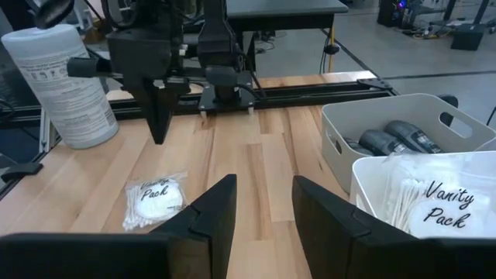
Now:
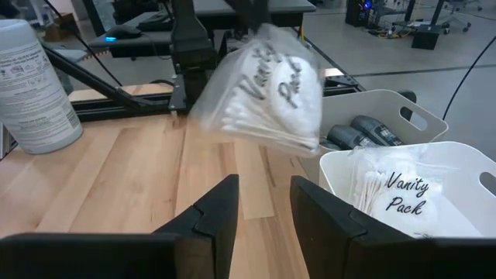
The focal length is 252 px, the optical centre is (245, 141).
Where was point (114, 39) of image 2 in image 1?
hidden
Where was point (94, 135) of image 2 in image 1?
[129, 132]
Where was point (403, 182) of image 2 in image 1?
[444, 192]
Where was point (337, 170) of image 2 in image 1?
[371, 177]
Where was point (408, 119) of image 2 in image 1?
[449, 125]
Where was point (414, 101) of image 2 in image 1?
[456, 106]
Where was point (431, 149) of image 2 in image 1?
[476, 158]
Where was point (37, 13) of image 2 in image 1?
[78, 18]
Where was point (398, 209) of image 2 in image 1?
[438, 221]
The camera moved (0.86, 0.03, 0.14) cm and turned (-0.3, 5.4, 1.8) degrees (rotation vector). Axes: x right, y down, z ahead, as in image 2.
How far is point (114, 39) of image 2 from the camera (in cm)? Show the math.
Match in image 1: hidden, so can't triangulate
Depth ≈ 87.3 cm
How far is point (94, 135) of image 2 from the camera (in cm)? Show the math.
Match in image 1: (129, 132)
Lens distortion: small
With the camera's turn undone = (129, 132) rotated by (0.3, -5.4, -1.8) degrees = (99, 134)
Parallax in x = 99 - 94 = 5 px, too small to triangulate
Depth ≈ 50.9 cm
